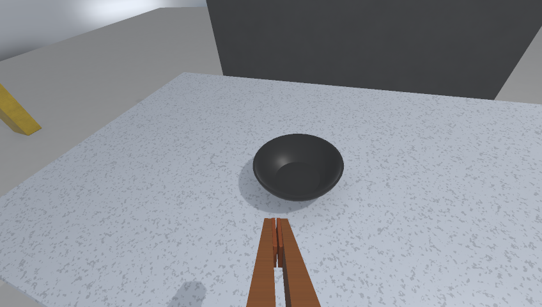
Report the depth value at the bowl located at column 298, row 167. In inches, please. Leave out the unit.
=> 13.7
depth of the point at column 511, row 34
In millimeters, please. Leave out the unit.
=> 524
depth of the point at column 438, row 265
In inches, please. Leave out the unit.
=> 9.2
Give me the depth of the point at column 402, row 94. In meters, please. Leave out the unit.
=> 0.483
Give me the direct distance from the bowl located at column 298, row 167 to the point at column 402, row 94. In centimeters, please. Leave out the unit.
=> 30.9
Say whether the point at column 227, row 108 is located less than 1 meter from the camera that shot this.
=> Yes
